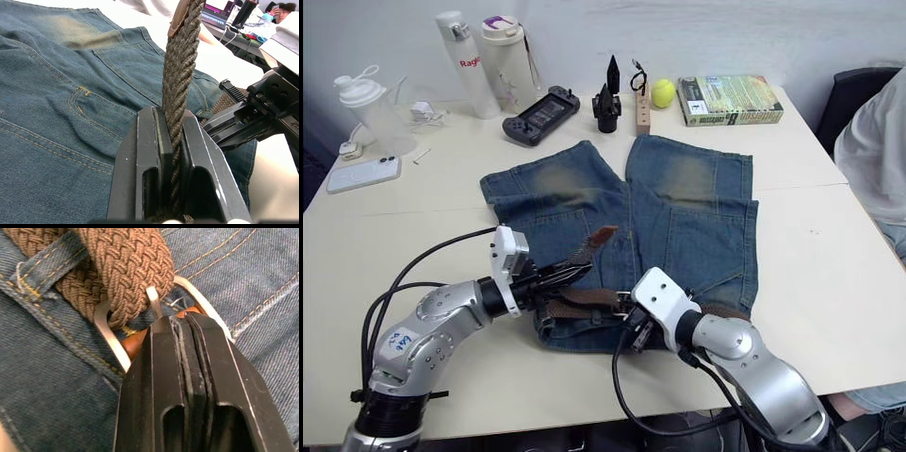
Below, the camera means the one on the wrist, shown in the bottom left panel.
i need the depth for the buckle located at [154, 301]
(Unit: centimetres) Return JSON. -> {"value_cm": 9.9}
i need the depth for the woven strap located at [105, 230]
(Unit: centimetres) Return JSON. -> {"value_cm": 9.2}
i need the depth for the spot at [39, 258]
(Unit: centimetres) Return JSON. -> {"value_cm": 10.5}
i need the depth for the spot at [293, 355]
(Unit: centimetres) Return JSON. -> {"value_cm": 10.2}
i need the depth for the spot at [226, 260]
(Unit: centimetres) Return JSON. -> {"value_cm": 12.4}
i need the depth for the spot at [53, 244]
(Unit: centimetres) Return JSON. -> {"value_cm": 10.5}
